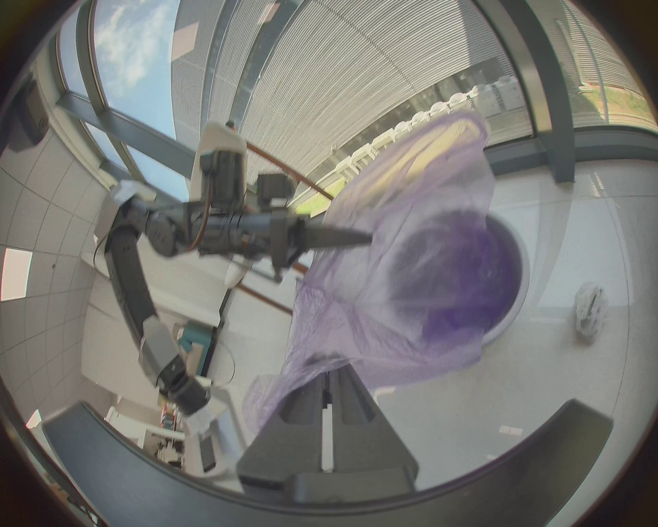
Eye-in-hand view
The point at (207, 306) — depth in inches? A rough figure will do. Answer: 107 inches
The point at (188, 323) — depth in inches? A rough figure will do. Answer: 99 inches
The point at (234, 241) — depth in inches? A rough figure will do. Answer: 7 inches
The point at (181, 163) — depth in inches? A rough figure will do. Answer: 35 inches
